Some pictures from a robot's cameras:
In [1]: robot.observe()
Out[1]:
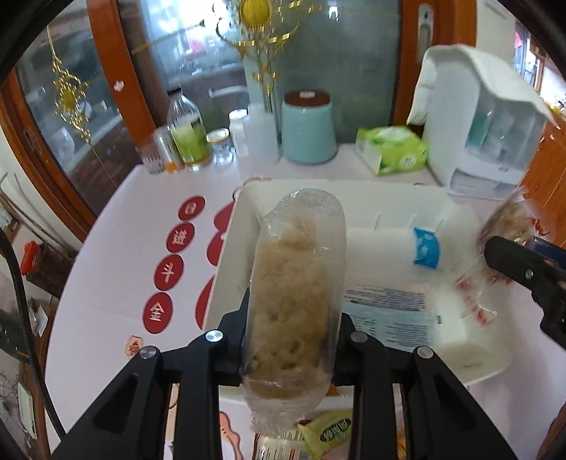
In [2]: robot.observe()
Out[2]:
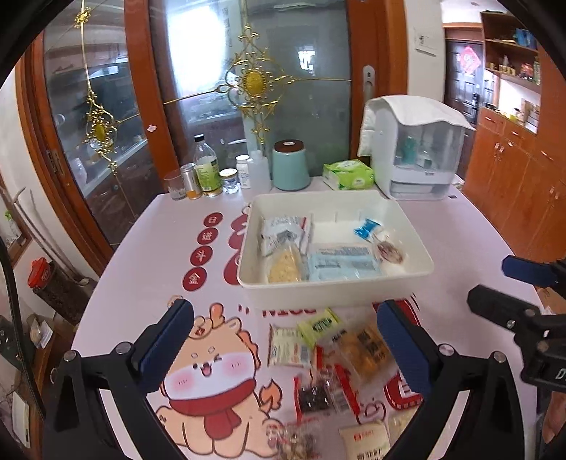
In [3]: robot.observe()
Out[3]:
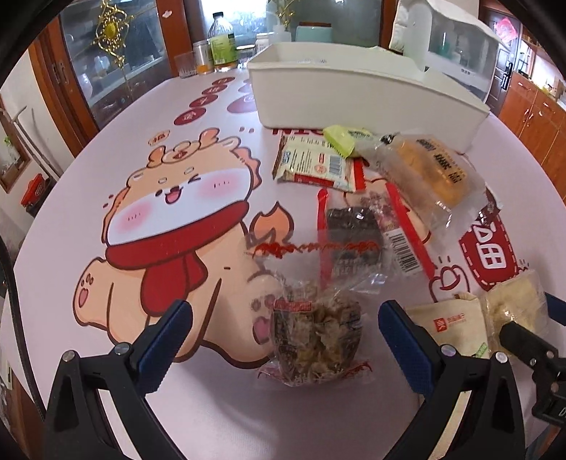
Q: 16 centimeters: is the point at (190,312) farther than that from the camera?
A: nope
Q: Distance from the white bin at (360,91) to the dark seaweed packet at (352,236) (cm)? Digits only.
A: 16.6
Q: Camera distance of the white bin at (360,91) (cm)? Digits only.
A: 19.4
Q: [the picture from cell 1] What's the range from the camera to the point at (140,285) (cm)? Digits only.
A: 29.8
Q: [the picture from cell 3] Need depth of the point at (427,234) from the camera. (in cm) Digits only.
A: 15.8
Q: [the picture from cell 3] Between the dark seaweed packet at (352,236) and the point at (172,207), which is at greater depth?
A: point at (172,207)
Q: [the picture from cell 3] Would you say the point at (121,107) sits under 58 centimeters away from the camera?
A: nope
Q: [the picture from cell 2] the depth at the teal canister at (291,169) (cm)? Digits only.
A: 62.0
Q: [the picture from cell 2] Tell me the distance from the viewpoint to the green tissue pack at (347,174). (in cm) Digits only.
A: 60.5
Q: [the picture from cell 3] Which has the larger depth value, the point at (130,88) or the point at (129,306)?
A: point at (130,88)
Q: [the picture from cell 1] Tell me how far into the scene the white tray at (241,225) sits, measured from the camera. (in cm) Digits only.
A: 26.3
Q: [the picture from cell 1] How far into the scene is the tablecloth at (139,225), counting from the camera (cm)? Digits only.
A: 38.3
